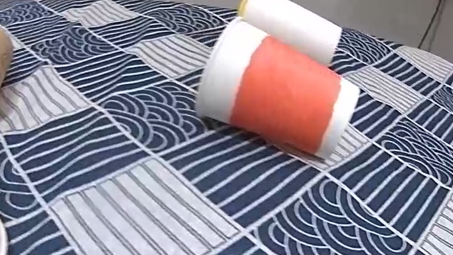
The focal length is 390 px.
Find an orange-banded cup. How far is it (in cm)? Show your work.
Pixel: (258, 85)
Endpoints: (208, 61), (344, 129)
Apparent span = √((344 − 208)² + (129 − 61)²) = 152 px
Actual span ≈ 9.0 cm
Distance from the camera = focal length × actual span / apparent span = 390 × 9.0 / 152 = 23.1 cm
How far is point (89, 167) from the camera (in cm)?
22.8
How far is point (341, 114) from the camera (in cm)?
21.1
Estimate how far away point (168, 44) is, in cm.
36.8
